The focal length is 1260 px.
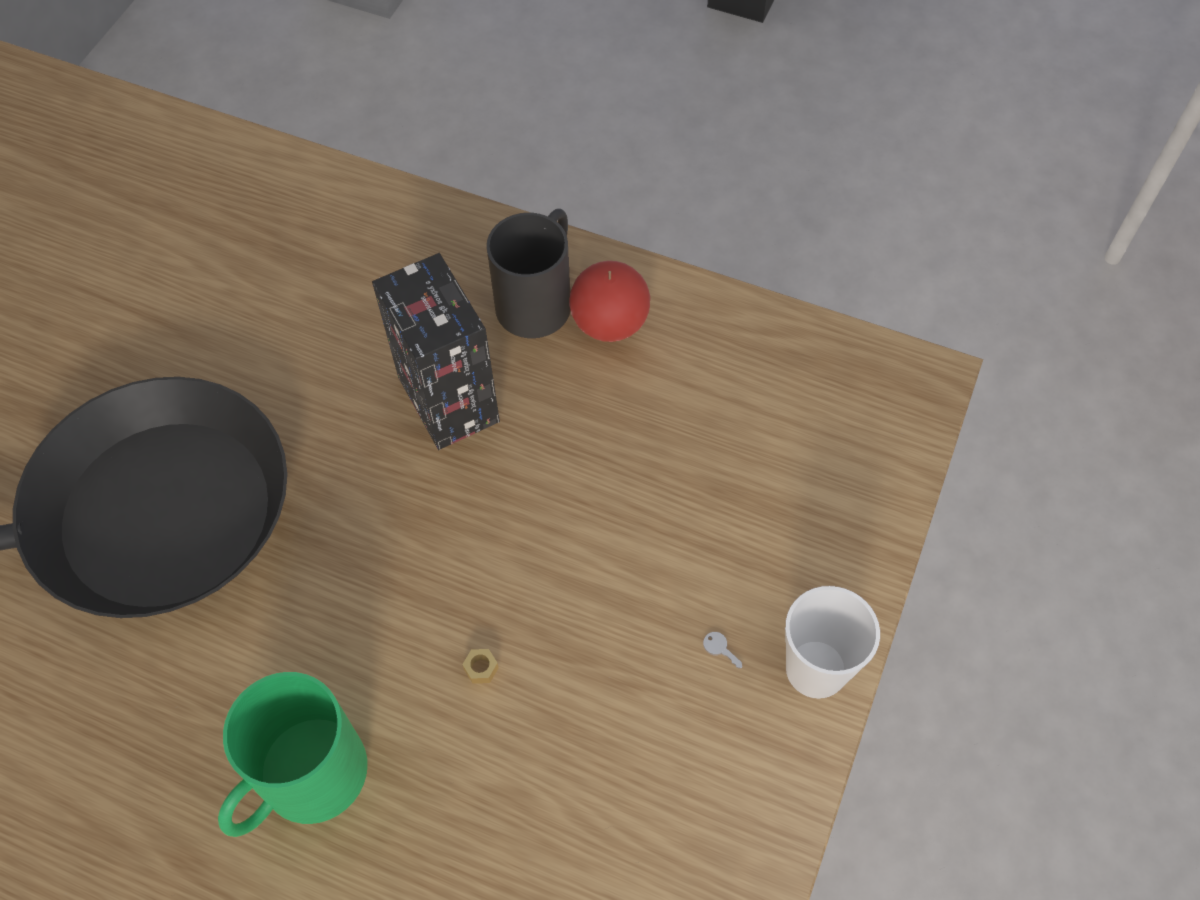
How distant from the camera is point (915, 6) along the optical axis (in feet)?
8.534

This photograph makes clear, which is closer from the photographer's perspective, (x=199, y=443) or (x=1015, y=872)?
(x=199, y=443)

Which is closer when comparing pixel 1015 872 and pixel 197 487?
pixel 197 487

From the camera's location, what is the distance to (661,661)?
107.9cm

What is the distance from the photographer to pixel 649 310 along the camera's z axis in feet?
3.999

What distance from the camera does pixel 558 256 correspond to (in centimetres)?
122.7

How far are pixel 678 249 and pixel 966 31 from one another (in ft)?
2.688

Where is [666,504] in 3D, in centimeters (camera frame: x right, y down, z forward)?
(6.1, 5.0, 115.2)

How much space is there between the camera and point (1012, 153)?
2404mm

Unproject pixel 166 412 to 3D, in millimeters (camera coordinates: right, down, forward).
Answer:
(-409, -35, 1187)

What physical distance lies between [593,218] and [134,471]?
4.323 feet

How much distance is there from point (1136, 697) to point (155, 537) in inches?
56.78

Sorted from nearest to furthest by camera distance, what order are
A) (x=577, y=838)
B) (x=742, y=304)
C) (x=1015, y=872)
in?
(x=577, y=838)
(x=742, y=304)
(x=1015, y=872)

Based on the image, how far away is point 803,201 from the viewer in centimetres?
235.0

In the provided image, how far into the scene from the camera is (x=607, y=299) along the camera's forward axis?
3.880 feet

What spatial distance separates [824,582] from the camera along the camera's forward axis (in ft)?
3.653

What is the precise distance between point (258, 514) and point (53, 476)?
0.621ft
